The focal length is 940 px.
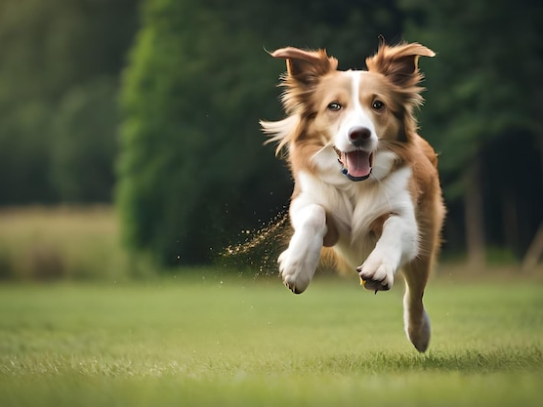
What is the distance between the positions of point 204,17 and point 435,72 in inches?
184

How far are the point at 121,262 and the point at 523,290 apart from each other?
9427mm

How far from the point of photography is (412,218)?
17.9 feet

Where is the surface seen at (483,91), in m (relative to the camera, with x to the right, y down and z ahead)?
(3.85, -2.03, 16.99)

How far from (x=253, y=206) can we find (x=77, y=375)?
35.5 feet

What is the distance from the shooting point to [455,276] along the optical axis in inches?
663

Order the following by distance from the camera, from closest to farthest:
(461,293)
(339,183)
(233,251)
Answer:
(339,183)
(233,251)
(461,293)

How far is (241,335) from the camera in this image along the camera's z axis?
337 inches

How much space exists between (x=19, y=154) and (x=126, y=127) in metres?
14.6

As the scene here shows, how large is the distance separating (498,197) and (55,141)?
18.0m

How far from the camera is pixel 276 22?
56.1 feet

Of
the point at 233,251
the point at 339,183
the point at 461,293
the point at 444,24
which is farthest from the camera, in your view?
the point at 444,24

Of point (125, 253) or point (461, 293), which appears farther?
point (125, 253)

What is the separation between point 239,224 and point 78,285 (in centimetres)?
1307

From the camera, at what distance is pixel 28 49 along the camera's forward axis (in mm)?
34669

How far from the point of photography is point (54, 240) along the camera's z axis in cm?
2130

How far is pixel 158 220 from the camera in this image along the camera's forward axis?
19027mm

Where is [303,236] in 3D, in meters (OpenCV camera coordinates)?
(0.17, 0.18, 5.16)

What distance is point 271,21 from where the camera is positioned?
682 inches

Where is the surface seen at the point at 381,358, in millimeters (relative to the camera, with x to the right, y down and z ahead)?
(694, 981, 5927)

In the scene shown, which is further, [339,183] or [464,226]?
[464,226]

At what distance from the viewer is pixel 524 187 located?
18.1 metres

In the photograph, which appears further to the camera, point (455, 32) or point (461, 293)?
point (455, 32)
